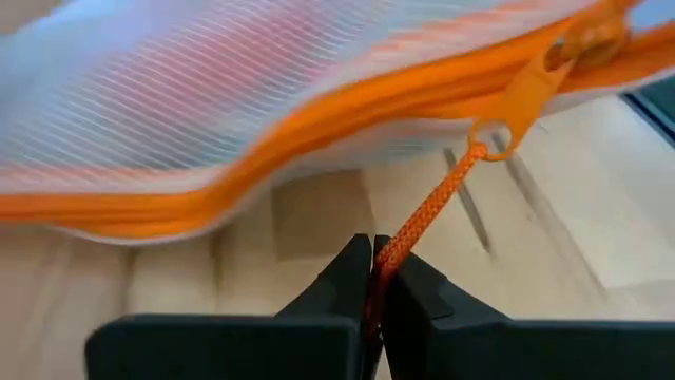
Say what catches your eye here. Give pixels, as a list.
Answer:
- zipper slider [524,94]
- orange pull cord [389,259]
- orange zipper [315,116]

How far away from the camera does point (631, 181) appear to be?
18.5 cm

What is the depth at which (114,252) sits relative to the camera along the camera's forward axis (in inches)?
5.51

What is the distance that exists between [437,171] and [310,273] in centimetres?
8.6

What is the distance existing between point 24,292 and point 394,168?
6.49 inches

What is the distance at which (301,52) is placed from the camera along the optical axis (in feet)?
0.39

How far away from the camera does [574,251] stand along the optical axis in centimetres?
15.4

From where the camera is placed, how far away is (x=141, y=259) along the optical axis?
0.457ft

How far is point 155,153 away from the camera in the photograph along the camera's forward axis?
125 mm

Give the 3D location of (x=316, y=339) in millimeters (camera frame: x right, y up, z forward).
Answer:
(-2, -15, 34)

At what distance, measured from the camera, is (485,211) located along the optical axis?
166 mm

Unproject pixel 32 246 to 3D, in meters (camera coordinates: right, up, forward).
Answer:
(-0.127, -0.022, 0.139)

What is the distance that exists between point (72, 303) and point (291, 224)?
0.09m

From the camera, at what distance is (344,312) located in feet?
0.20

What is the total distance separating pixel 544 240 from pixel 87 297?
19.4 cm

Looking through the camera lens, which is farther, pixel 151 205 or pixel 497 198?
pixel 497 198
